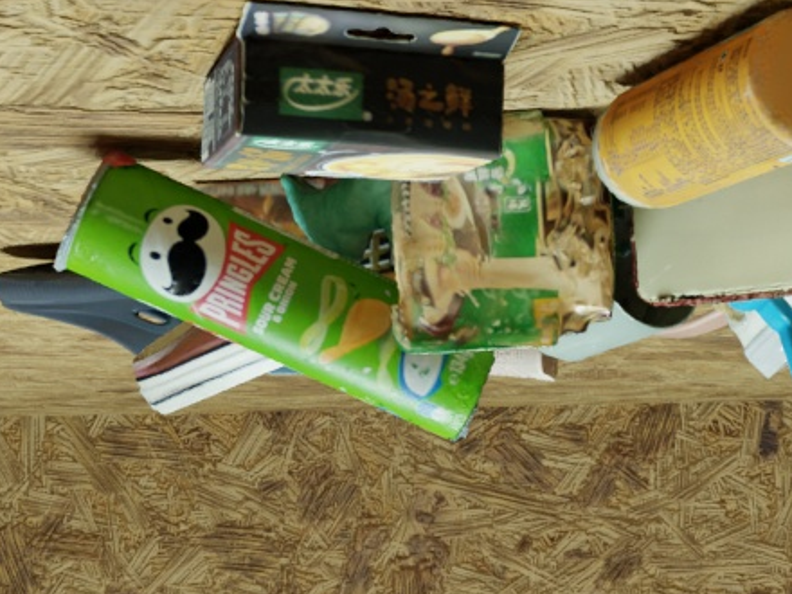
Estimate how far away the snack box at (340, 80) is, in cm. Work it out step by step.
Edges: (205, 82), (503, 106)
Actual size parallel to the image plane ≈ 12.8 cm
Apparent size = √((503 − 205)² + (106 − 82)²) = 299 px
Focal length ≈ 1650 px
Depth = focal length × actual size ÷ apparent size = 1650 × 12.8 ÷ 299 = 70.6 cm
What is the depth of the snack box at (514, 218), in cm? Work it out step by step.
Edges: (511, 114), (509, 347)
Actual size parallel to the image plane ≈ 12.3 cm
Apparent size = √((511 − 509)² + (347 − 114)²) = 233 px
Depth = focal length × actual size ÷ apparent size = 1650 × 12.3 ÷ 233 = 87.1 cm
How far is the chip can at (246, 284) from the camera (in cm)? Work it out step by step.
Edges: (79, 204), (486, 385)
Actual size parallel to the image plane ≈ 24.1 cm
Apparent size = √((486 − 79)² + (385 − 204)²) = 445 px
Depth = focal length × actual size ÷ apparent size = 1650 × 24.1 ÷ 445 = 89.4 cm
